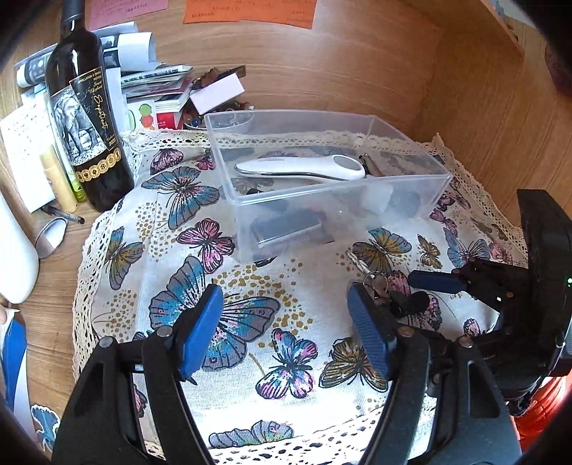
Tell me how far it is between the spot at [175, 97] and the spot at [306, 43].
A: 391 mm
B: 144 mm
C: 237 mm
D: 87 mm
Answer:
C
which one is more distant the spot at [227, 414] or the spot at [408, 288]
A: the spot at [227, 414]
B: the spot at [408, 288]
Answer:
B
Which sits further from the lens, the spot at [175, 97] or the spot at [134, 246]?
A: the spot at [134, 246]
B: the spot at [175, 97]
Answer:
B
For the spot at [443, 256] and the spot at [306, 43], whose distance to the camera is larger?
A: the spot at [443, 256]
B: the spot at [306, 43]
Answer:
B
